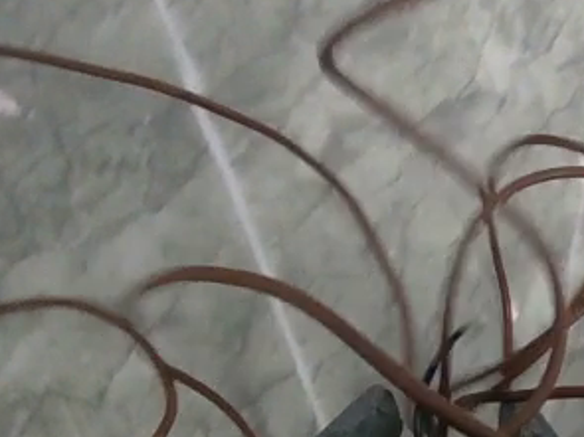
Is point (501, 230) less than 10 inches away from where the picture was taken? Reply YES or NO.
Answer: YES
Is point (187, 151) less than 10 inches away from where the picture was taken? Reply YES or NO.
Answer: YES
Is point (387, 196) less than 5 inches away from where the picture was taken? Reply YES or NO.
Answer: NO
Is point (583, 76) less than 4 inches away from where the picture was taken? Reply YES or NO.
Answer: NO
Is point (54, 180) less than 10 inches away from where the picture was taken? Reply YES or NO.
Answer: YES
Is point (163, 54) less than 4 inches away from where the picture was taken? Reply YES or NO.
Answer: NO
